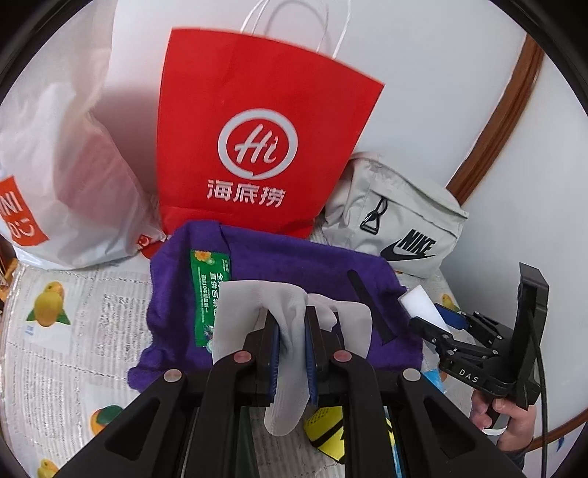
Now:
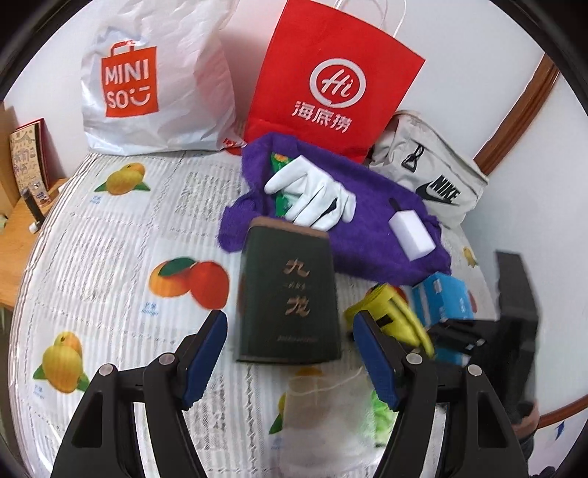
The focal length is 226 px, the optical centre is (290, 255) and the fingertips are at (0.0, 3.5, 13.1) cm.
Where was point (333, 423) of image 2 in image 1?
out of view
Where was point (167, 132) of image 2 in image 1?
[68, 255]
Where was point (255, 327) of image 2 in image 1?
out of view
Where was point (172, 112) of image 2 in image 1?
[62, 237]
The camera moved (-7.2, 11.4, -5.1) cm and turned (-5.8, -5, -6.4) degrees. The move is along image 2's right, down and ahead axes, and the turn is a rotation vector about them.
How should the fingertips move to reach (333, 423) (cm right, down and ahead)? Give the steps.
In image 1: out of view, so can't triangulate
Estimated depth ~ 17.5 cm
Right of the camera ~ 4.3 cm
Down from the camera ~ 16.5 cm
From the fingertips = (right, down, depth) - fingertips = (4.3, 16.5, 17.5) - (0.0, 3.5, 13.1) = (4.3, 13.0, 4.4) cm
Would the fingertips close on that exact spot? no
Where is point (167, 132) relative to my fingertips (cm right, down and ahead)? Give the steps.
In image 1: (68, 255)
Lens distortion: too large to triangulate
Estimated depth ~ 22.9 cm
Right of the camera ~ -15.9 cm
Down from the camera ~ -15.9 cm
From the fingertips = (right, down, depth) - fingertips = (-15.9, -15.9, 22.9) - (0.0, 3.5, 13.1) = (-15.9, -19.4, 9.8) cm
Would the fingertips close on that exact spot? no
